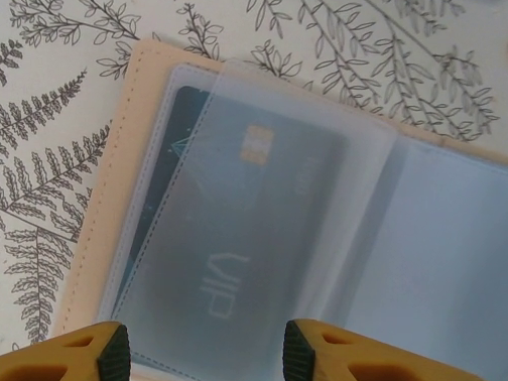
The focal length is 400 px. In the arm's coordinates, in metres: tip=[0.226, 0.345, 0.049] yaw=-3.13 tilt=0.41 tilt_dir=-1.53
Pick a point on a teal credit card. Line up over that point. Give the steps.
Teal credit card: pixel (222, 284)
Going straight down, the gripper lands at: (207, 298)
Offset right in the image: about 0.004 m
Offset up in the image: about 0.004 m
Image right, in the arm's axes = (cos(yaw), sin(yaw)) = (cos(-3.13), sin(-3.13)) = (-1.000, -0.012)
Image up, in the arm's axes = (-sin(yaw), cos(yaw)) = (0.012, -1.000)
Move = offset right * image right + offset up * image up = 0.004 * (-1.000, -0.012) + 0.004 * (0.012, -1.000) = (-0.004, -0.004) m
New position = tip + move = (0.226, 0.345) + (-0.004, -0.004) = (0.222, 0.341) m
Distance to move = sqrt((-0.004)^2 + (-0.004)^2) = 0.006 m
Already lined up (within 0.02 m)? 0.006 < 0.02, so yes
